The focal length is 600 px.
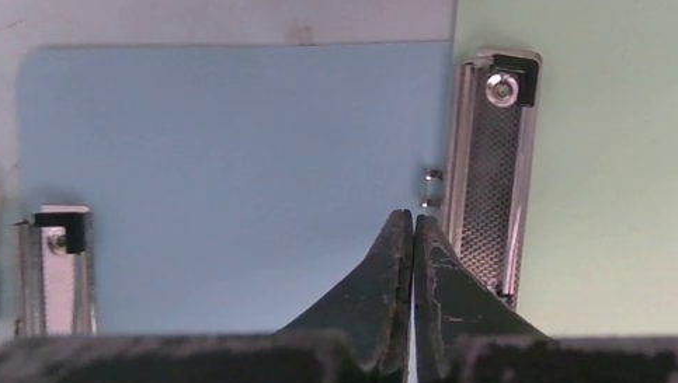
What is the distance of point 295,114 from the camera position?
0.726 feet

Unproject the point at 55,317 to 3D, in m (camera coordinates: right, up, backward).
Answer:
(-0.107, -0.048, -0.251)

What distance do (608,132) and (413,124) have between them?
0.067 m

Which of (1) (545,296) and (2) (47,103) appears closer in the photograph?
(1) (545,296)

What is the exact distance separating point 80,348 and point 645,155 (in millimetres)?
194

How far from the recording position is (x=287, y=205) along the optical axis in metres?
0.226

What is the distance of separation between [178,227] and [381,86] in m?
0.093

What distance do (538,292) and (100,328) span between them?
0.549ft

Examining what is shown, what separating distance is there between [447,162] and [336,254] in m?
0.053

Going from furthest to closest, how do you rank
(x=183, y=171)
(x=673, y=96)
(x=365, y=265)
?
1. (x=183, y=171)
2. (x=673, y=96)
3. (x=365, y=265)

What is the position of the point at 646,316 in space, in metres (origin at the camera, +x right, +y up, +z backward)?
(0.105, -0.043, -0.196)

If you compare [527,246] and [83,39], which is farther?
[83,39]

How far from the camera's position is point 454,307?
8.8cm

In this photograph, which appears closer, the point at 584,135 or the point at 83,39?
the point at 584,135

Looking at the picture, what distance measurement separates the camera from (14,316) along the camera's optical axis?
26.0 centimetres

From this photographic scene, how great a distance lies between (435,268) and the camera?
105 mm

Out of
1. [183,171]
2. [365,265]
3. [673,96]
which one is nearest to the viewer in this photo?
[365,265]

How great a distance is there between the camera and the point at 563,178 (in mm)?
199

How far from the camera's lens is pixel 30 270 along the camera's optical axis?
0.247 metres

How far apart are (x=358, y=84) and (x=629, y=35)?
9.4 cm

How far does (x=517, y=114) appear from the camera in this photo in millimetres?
197

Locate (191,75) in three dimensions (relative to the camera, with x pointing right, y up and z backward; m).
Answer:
(-0.053, 0.043, -0.230)

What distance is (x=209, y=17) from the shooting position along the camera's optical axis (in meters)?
0.226
